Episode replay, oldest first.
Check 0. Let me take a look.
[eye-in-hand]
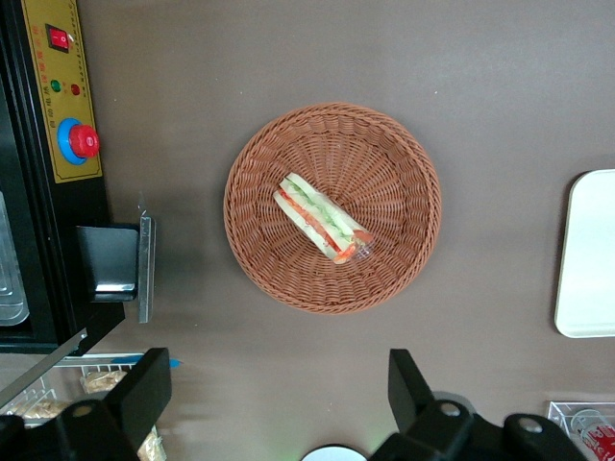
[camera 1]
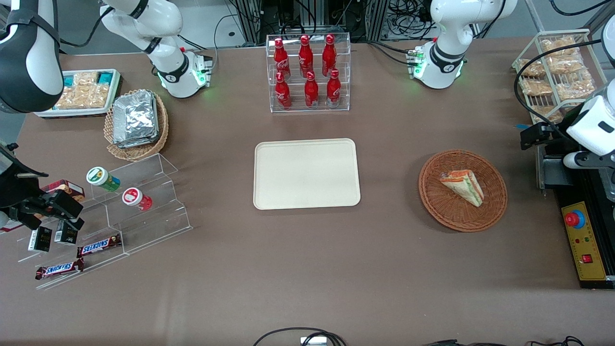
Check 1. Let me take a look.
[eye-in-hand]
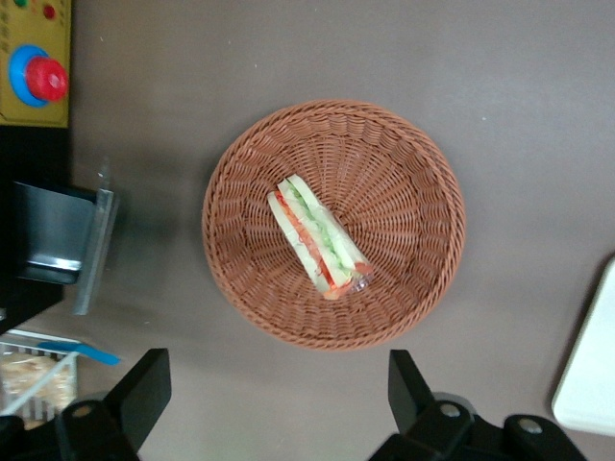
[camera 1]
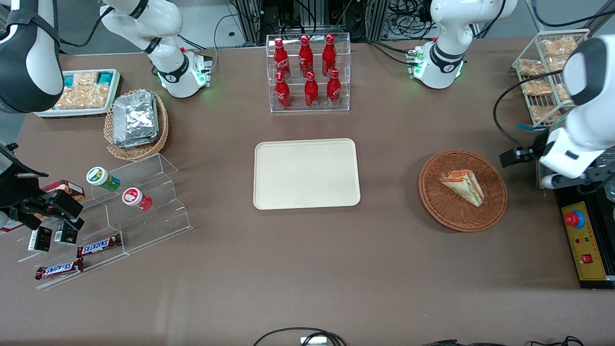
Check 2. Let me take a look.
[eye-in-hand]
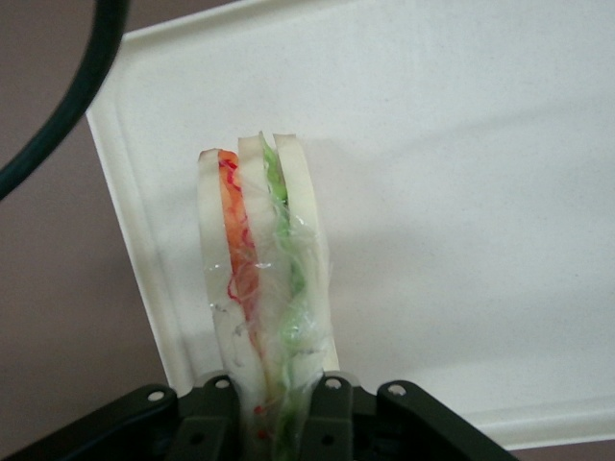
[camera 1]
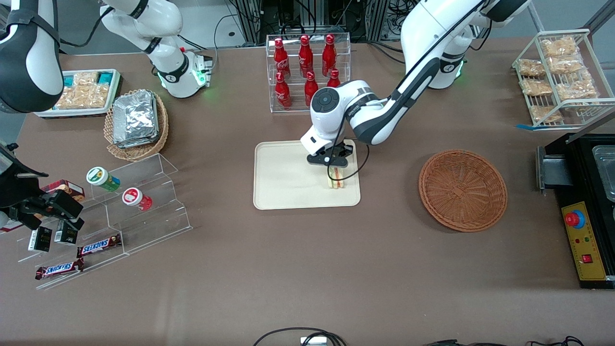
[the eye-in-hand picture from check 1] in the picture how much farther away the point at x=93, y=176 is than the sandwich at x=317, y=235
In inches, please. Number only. 3.8
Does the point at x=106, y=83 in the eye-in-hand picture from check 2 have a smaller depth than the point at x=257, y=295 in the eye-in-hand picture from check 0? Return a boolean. true
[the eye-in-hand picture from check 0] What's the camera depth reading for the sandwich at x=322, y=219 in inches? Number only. 18.2
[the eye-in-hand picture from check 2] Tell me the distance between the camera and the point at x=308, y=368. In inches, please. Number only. 4.6
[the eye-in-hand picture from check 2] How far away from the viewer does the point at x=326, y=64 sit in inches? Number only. 7.6
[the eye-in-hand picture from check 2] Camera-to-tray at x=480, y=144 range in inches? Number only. 7.6
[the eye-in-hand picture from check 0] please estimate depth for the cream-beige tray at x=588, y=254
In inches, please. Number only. 21.8
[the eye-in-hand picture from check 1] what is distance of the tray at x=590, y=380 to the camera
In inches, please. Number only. 19.7
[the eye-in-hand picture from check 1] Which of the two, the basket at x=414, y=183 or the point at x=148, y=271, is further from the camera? point at x=148, y=271
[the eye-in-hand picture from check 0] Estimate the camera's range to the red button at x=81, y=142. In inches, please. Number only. 18.3
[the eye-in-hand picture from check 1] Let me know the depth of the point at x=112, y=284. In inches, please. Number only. 20.6
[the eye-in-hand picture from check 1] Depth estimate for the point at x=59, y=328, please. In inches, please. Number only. 21.7
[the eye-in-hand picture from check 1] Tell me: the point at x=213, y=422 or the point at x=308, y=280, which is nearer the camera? point at x=308, y=280
